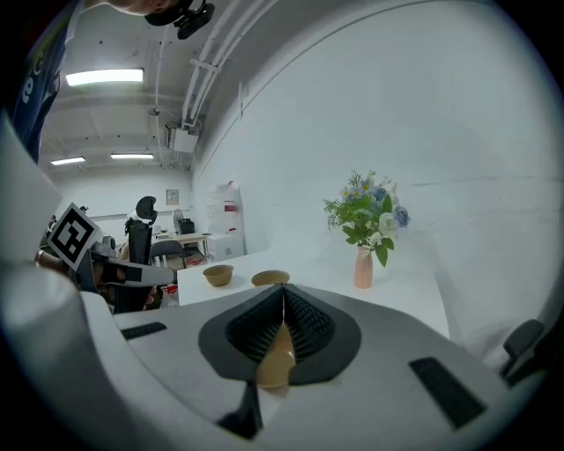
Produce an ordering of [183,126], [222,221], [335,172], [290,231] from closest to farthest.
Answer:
[335,172]
[290,231]
[222,221]
[183,126]

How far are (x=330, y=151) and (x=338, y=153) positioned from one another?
0.05 meters

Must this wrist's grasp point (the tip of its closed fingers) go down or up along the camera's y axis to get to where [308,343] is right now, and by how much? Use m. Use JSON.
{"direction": "down", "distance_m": 0.028}

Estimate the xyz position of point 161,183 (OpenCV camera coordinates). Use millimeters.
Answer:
(-4237, -1254, 3573)

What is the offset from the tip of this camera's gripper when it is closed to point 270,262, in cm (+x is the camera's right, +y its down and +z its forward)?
(-6.4, 16.6, 54.8)

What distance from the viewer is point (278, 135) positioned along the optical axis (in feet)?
2.69

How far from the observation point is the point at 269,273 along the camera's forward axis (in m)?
0.43

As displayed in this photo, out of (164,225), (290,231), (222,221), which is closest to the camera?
(290,231)

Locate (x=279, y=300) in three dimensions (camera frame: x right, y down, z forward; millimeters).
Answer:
(-3, 65, 97)

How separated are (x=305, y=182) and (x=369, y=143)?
1.180ft

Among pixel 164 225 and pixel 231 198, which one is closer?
pixel 231 198

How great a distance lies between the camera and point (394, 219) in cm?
19.8

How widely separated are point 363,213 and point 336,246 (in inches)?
14.23

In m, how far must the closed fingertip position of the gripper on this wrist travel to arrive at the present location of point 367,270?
0.35

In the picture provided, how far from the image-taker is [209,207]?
1.15 m

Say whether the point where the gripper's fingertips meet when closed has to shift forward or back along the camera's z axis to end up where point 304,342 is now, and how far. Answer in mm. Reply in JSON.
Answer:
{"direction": "back", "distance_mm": 35}

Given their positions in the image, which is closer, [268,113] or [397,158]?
[397,158]

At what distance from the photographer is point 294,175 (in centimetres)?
74.2

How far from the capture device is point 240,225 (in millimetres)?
1279

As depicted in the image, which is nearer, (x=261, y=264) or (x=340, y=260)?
(x=340, y=260)

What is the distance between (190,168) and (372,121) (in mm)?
5604

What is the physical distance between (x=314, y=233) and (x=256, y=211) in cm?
57.4

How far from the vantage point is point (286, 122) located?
0.76 metres

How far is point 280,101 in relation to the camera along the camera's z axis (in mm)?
785

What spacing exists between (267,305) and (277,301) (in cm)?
1.3

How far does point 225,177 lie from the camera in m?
1.58

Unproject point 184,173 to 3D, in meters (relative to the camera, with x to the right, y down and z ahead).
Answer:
(-3.645, -1.683, 4.087)
